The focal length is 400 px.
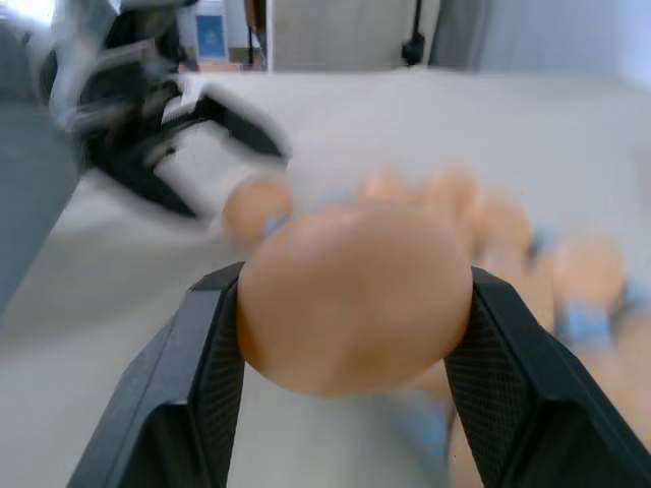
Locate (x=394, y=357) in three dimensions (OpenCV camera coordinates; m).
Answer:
(0.013, 0.021, 0.073)

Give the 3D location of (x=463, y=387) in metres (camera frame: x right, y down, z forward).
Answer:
(0.028, 0.029, 0.080)

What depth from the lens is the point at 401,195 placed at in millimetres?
255

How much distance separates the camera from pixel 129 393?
0.198 feet

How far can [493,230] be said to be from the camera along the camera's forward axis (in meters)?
0.24

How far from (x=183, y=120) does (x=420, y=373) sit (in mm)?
241

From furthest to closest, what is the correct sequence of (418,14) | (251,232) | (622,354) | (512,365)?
(418,14) > (251,232) > (622,354) > (512,365)

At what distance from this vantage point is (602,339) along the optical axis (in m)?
0.17

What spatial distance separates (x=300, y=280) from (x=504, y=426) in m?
0.04

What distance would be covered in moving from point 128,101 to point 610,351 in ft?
0.84

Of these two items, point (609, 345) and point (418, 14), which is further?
point (418, 14)

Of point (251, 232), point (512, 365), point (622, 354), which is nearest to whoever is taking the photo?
point (512, 365)

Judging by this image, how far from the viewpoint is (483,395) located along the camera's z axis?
70 millimetres

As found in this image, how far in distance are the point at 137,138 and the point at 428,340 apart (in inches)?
8.32

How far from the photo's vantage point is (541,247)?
237 millimetres

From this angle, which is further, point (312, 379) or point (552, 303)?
point (552, 303)

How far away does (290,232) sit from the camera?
0.08 m

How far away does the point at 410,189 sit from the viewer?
0.893 ft

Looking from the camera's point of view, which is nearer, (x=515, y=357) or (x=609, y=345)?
(x=515, y=357)

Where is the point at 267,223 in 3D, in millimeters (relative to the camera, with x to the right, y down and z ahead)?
(-32, -12, 239)

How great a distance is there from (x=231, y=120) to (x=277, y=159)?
1.57 inches

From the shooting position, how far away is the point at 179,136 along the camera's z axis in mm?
265
